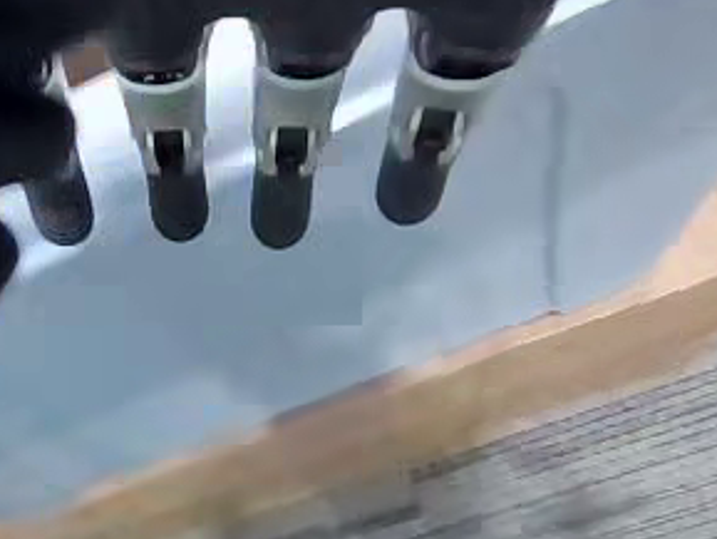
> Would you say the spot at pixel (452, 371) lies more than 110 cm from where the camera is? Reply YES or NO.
NO
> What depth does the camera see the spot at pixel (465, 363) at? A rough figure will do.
49 cm
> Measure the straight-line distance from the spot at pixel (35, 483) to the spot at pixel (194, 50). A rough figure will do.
36 cm
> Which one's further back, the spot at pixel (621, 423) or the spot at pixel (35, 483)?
The spot at pixel (621, 423)
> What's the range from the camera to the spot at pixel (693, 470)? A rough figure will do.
63 cm
